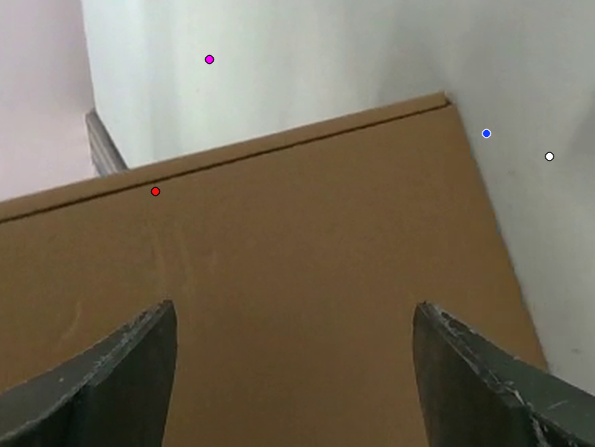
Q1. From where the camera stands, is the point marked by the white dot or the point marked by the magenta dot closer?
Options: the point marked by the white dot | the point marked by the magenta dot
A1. the point marked by the white dot

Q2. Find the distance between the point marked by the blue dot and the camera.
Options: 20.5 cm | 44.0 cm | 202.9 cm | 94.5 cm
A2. 20.5 cm

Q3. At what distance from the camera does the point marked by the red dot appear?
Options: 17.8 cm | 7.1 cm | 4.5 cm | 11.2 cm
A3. 17.8 cm

